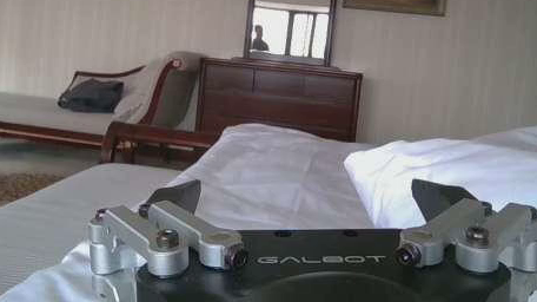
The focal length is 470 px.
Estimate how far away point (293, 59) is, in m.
3.727
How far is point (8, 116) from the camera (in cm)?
321.8
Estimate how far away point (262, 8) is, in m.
3.731
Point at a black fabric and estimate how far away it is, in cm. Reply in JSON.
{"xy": [93, 94], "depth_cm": 335.3}
